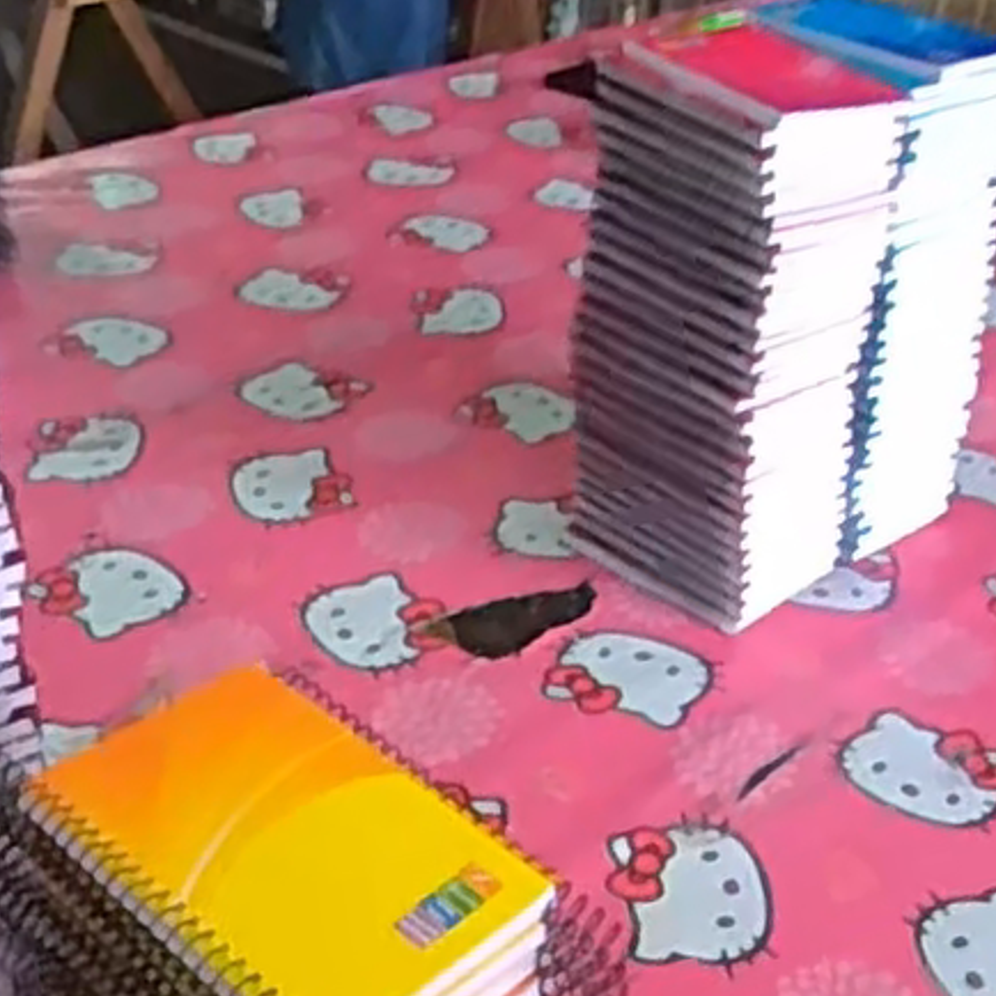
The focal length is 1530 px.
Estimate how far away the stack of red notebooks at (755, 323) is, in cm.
82.5
